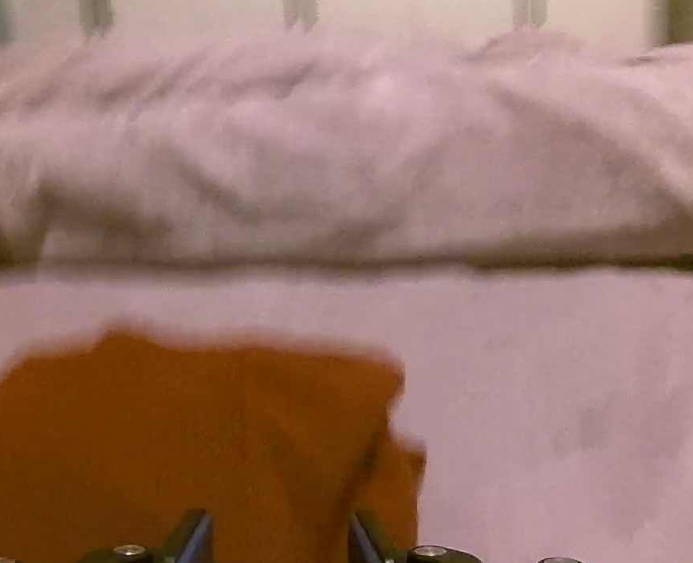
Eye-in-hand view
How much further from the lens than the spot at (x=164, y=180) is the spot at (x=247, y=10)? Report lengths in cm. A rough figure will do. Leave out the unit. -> 153
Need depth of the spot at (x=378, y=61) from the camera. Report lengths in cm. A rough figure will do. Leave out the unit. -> 62
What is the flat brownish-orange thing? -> It is a piece of brownish-orange fabric.
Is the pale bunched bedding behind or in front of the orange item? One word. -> Behind.
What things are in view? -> An orange-brown cloth, a pale pinkish sheet, bunched pinkish bedding, and the tips of a dark gripper are in view.
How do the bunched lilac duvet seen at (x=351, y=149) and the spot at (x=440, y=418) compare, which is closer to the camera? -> spot at (x=440, y=418)
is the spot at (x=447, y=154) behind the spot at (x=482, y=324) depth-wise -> yes
